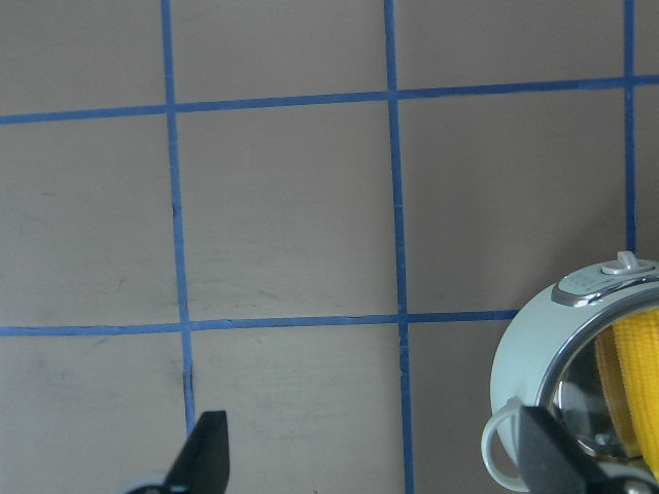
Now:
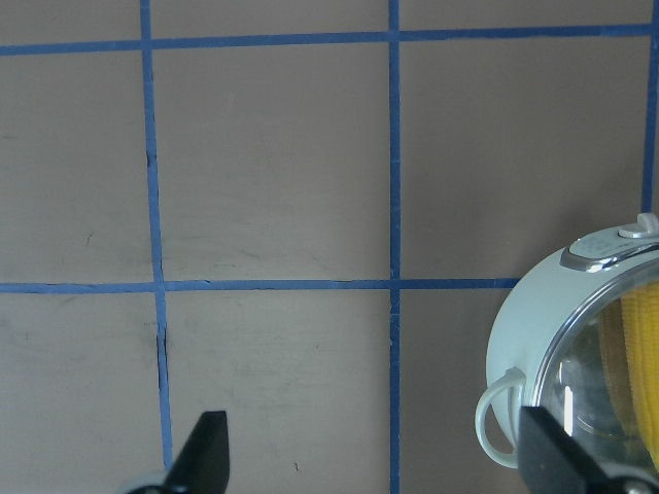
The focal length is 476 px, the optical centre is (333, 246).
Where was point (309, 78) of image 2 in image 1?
[318, 134]
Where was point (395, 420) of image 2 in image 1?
[408, 447]
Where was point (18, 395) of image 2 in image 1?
[54, 432]
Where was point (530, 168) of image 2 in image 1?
[523, 208]
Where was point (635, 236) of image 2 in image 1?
[616, 272]
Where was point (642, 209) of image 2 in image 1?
[626, 245]
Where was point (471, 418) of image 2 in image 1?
[478, 444]
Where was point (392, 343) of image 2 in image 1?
[402, 374]
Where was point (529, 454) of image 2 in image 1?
on the gripper
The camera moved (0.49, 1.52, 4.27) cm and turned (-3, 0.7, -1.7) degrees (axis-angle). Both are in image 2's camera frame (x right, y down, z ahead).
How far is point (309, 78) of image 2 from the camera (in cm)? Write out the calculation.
Same point in image 1: (318, 134)
Lens distortion: small
Corrected for the turn = (318, 134) rotated by (3, -0.7, 1.7) degrees = (316, 107)
Disparity in y = 107 - 78 = 29 px
Pixels from centre = 107 - 246 = -139 px
Depth = (focal length * move down - pixels from centre * move ahead) / disparity = (476 * 1.52 - (-139) * 4.27) / 29 = (723.52 - (-593.53)) / 29 = 1317.05 / 29 = 45.4 cm
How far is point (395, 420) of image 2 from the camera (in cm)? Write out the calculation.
Same point in image 1: (408, 447)
Lens distortion: small
Corrected for the turn = (408, 447) rotated by (3, -0.7, 1.7) degrees = (395, 420)
Disparity in x = 395 - 395 = 0 px, too small to triangulate
Estimated depth: about 48.9 cm
